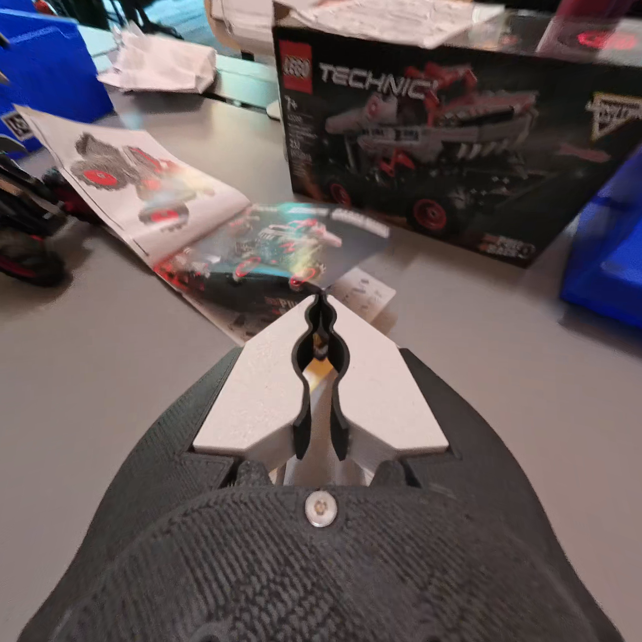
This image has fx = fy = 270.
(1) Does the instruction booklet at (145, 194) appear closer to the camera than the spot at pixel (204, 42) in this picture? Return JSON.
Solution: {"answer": true}
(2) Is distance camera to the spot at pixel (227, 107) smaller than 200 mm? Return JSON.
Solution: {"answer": false}
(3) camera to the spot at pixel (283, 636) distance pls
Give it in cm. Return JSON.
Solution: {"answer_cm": 3.7}
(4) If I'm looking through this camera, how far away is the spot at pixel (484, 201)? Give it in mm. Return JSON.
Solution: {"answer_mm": 224}
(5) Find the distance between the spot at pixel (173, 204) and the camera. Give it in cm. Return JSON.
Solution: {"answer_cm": 28.6}
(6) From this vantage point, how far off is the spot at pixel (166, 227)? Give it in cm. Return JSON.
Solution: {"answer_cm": 26.7}
